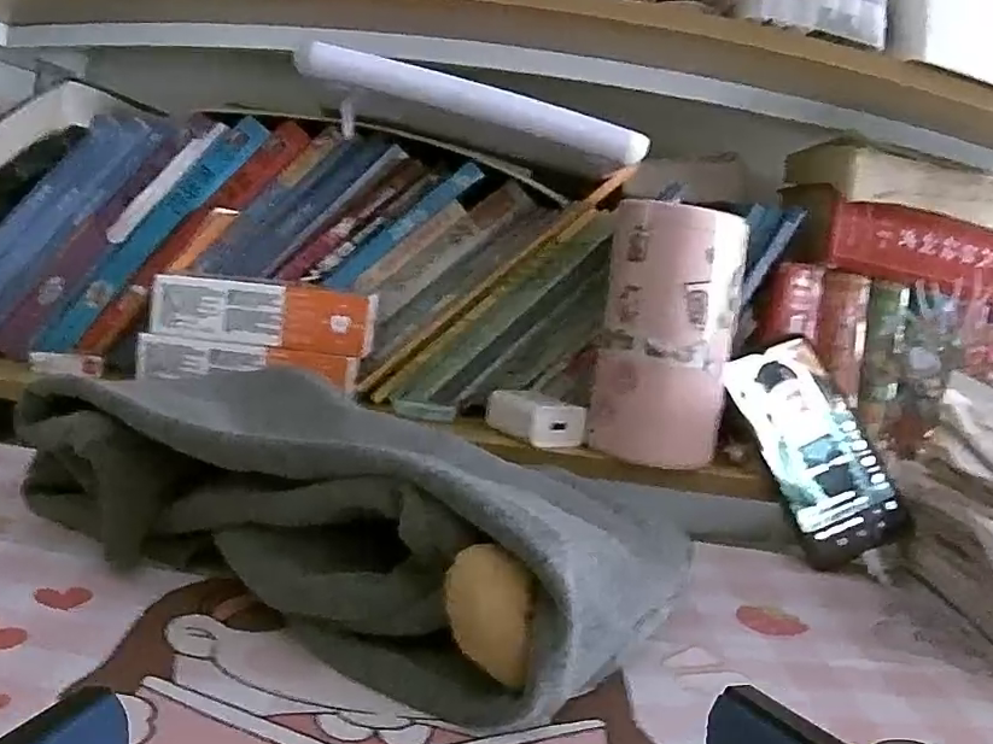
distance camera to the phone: 0.54 metres
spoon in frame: No
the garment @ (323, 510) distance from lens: 0.33 metres
